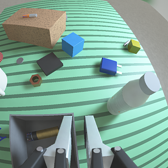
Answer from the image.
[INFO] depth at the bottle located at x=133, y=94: 14.2cm
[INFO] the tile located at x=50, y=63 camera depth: 24.9cm
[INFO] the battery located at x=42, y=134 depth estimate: 17.1cm
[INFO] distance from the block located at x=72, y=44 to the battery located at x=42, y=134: 20.8cm
